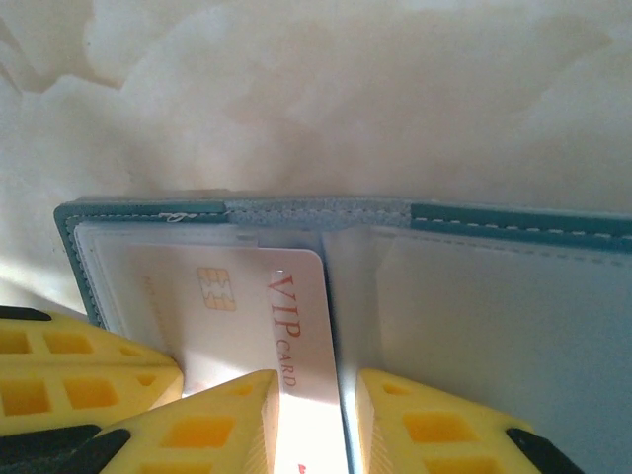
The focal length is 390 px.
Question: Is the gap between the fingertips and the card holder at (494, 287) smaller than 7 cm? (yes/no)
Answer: yes

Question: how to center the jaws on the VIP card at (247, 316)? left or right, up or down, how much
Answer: Shift it 1.7 cm left and 1.6 cm up.

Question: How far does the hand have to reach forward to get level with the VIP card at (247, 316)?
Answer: Something like 0.6 cm.

